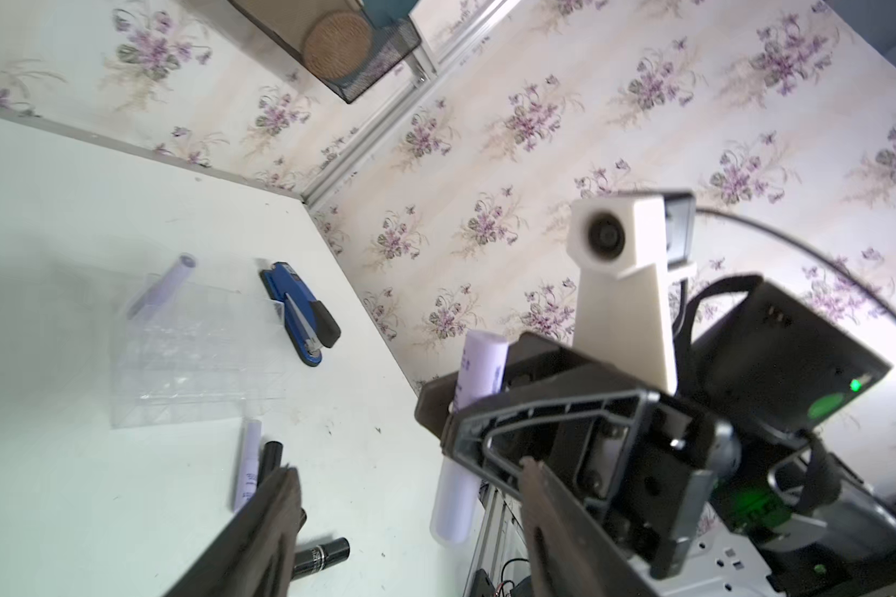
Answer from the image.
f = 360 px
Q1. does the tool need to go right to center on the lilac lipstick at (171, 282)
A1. no

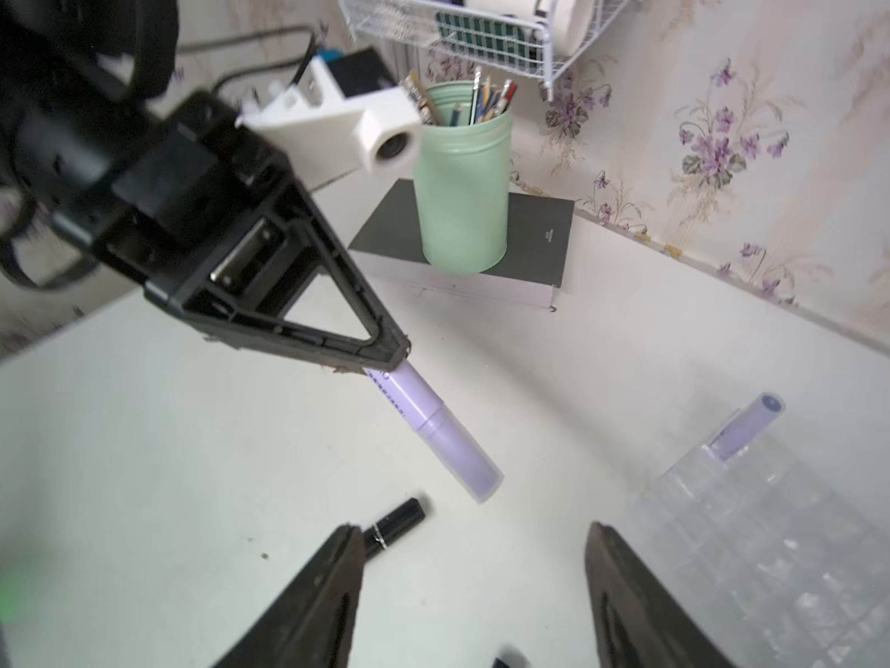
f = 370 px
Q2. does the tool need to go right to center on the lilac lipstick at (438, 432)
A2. no

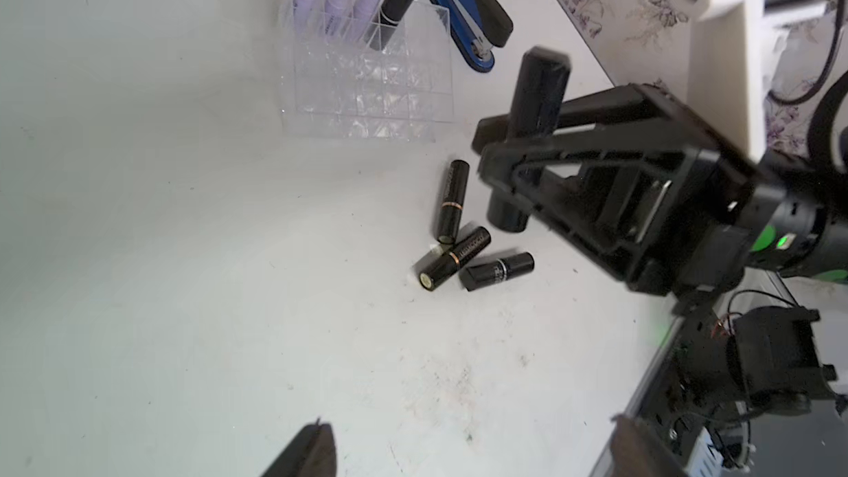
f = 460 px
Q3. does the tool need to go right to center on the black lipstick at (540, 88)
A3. yes

